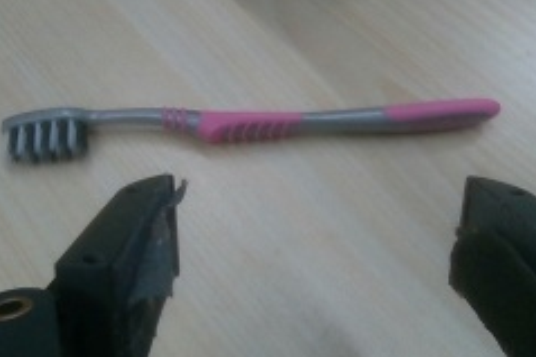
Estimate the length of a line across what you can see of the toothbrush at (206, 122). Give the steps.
Actual span ≈ 18.1 cm
Edge pixels: (10, 138), (489, 101)
Span in the image = √((489 − 10)² + (138 − 101)²) = 480 px
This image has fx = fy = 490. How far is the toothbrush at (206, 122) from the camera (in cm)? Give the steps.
Depth = focal length × actual span ÷ span in the image = 490 × 18.1 ÷ 480 = 18.5 cm
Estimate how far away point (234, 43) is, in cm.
21.0
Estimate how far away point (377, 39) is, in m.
0.217
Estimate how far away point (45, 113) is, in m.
0.175
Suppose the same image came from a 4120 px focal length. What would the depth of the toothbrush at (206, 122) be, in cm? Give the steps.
Depth = focal length × actual span ÷ span in the image = 4120 × 18.1 ÷ 480 = 155.4 cm
